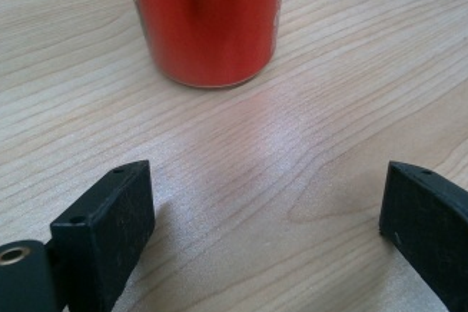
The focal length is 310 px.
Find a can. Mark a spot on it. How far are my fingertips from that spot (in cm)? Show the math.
Where the fingertips would meet: at (264, 182), depth: about 11.4 cm
Can: at (209, 33), depth: about 10.9 cm
Ahead = object depth - fingertip depth = 10.9 - 11.4 = -0.5 cm
Right of the fingertips: about -1.9 cm
Down from the fingertips: about -5.3 cm
Distance = sqrt(ahead^2 + right^2 + down^2) = sqrt((-0.5)^2 + (-1.9)^2 + (-5.3)^2) = 5.7 cm
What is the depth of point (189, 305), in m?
0.09
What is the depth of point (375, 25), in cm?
15.3
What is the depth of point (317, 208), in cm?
10.7
